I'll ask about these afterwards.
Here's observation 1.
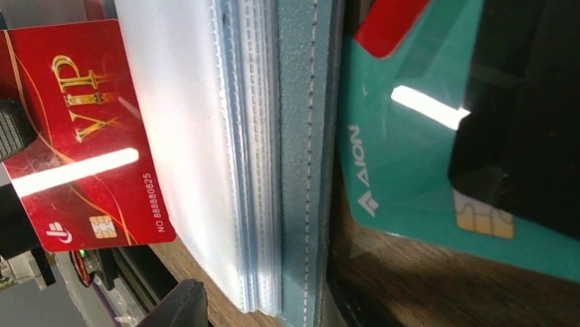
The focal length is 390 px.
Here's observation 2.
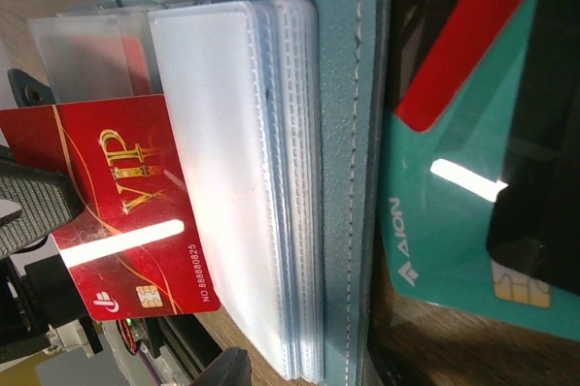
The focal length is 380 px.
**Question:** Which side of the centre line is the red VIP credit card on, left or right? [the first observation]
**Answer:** left

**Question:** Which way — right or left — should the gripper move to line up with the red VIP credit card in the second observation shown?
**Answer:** left

